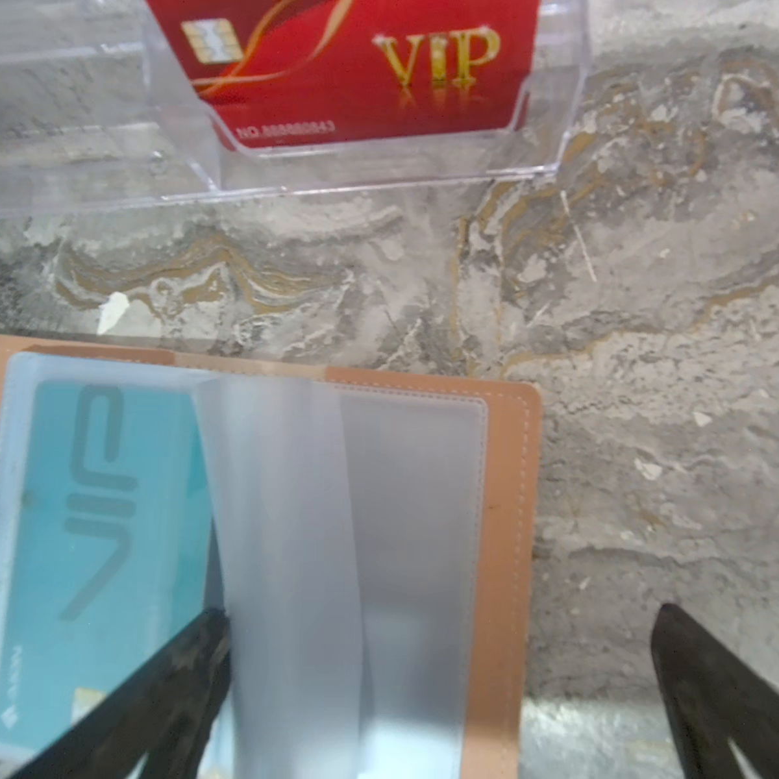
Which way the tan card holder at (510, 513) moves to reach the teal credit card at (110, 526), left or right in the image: left.
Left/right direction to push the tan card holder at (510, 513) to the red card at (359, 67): left.
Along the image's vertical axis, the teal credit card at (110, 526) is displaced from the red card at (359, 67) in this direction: down.
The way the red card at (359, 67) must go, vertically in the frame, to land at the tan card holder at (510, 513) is down.
